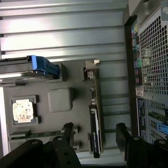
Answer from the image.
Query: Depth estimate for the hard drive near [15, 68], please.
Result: That's 16.5 cm.
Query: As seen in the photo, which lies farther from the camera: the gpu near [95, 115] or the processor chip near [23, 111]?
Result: Probably the processor chip.
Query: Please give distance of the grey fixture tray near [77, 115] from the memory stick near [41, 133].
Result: My estimate is 8.8 cm.
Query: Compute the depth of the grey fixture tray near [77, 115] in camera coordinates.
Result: Somewhere near 31.3 cm.
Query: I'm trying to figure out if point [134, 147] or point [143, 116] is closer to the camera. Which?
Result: The closer one is point [134, 147].
